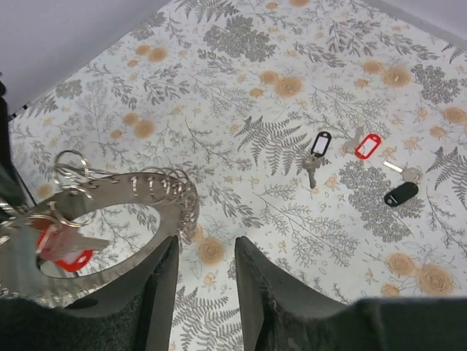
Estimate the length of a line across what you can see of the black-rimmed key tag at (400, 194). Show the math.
True span ≈ 4.8 cm
Edges: (386, 203), (416, 185)
Span in pixels = √((416 − 386)² + (203 − 185)²) = 35 px
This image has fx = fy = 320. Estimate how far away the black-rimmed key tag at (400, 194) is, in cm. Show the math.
Distance = focal length × true span / span in pixels = 320 × 4.8 / 35 = 43.9 cm
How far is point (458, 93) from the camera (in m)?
0.490
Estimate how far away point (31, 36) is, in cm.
65.6
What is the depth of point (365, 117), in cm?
50.6
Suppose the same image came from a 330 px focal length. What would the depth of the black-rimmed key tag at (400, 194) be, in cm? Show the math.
Distance = focal length × true span / span in pixels = 330 × 4.8 / 35 = 45.3 cm
